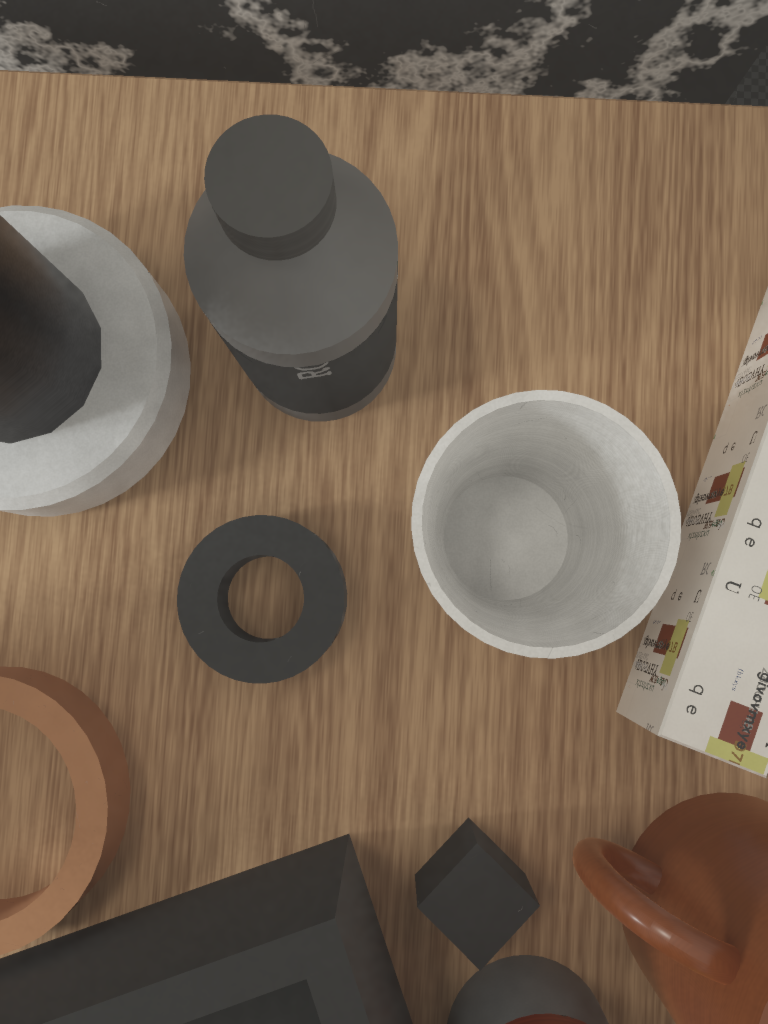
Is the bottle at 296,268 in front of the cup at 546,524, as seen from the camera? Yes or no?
Yes
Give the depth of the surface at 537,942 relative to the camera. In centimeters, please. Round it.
Approximately 29 cm
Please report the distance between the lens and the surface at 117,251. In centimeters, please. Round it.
Approximately 28 cm
